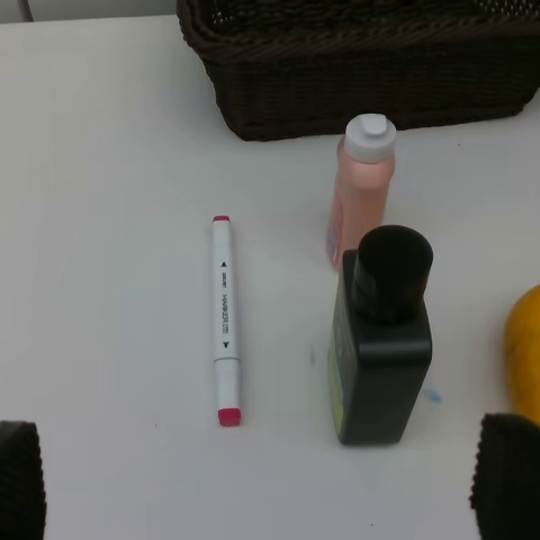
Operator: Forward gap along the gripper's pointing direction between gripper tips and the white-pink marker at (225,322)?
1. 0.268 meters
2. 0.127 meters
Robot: 1
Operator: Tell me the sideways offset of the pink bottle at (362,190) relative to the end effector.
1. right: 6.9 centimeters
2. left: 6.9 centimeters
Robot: 1
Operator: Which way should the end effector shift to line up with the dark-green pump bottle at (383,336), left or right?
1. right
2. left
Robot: 1
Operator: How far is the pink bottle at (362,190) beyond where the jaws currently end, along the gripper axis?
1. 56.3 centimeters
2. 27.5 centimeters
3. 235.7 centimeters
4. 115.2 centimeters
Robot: 2
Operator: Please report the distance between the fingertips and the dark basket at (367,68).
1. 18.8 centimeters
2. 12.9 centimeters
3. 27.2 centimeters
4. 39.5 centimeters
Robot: 4
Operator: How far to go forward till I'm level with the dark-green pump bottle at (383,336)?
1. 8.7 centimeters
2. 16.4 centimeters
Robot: 2
